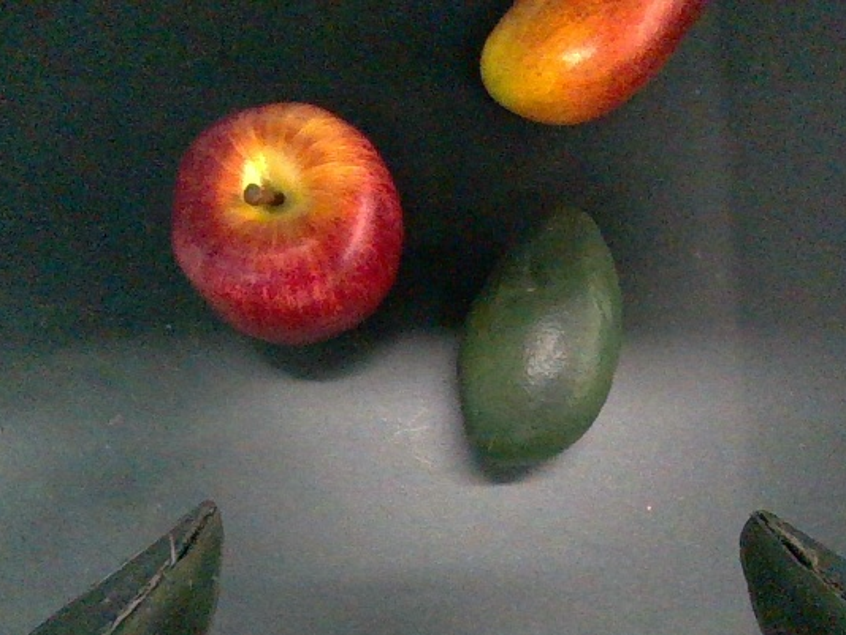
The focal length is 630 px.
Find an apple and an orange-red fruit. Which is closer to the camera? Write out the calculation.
Apple: pixel (289, 222), depth ≈ 19.2 cm
Orange-red fruit: pixel (588, 54), depth ≈ 22.1 cm
Depths: 19.2 < 22.1
Closer: apple
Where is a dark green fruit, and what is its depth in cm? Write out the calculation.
Pixel: (541, 339)
Edge pixels: (464, 327), (617, 358)
Size in the image = sqrt((617 - 464)^2 + (358 - 327)^2) = 156 px
Real size ≈ 5.2 cm
Depth = focal length * real size / size in the image = 630 * 5.2 / 156 = 21.0 cm
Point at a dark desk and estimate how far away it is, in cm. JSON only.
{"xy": [368, 588], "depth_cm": 24.2}
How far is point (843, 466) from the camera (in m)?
0.25
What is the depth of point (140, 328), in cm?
25.5
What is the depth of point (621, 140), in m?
0.27
